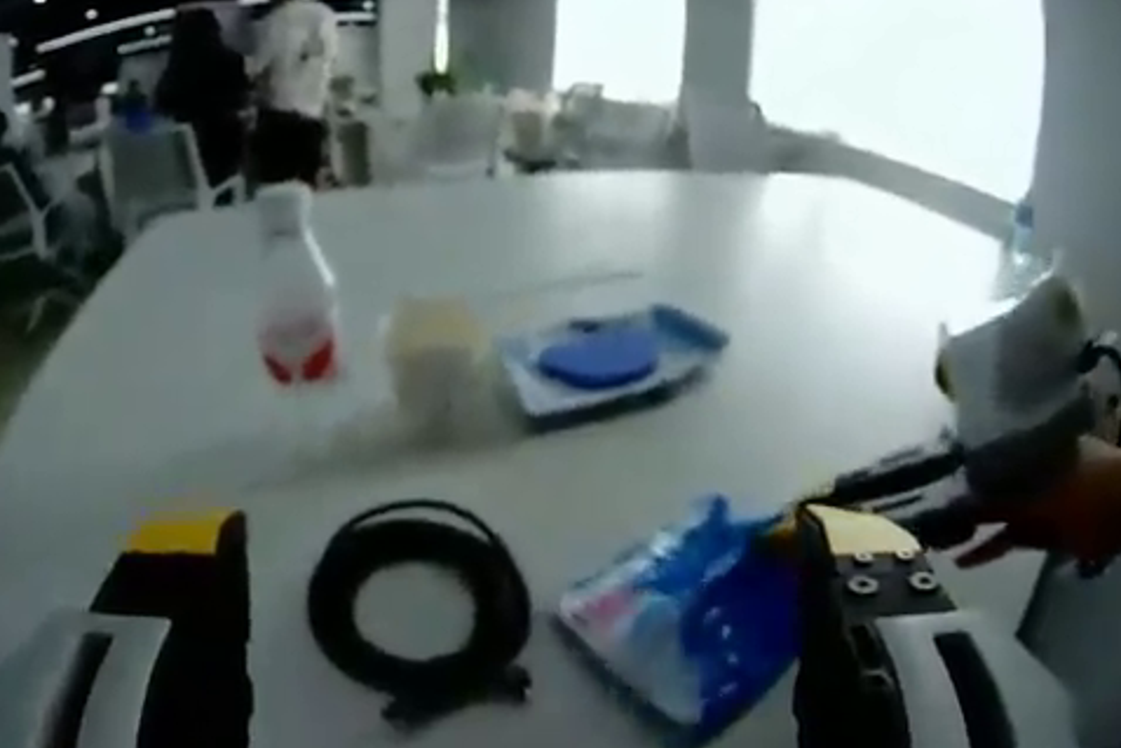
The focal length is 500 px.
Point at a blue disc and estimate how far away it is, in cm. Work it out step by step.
Location: (603, 359)
Endpoints: (538, 358), (657, 358)
Apparent size = 657 − 538 = 119 px
Actual size ≈ 10.3 cm
Distance = focal length × actual size ÷ apparent size = 500 × 10.3 ÷ 119 = 43.3 cm
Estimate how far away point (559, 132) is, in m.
3.017
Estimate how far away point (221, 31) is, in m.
2.122
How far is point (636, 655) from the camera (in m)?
0.176
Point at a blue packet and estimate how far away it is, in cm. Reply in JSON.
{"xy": [688, 622], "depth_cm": 17.8}
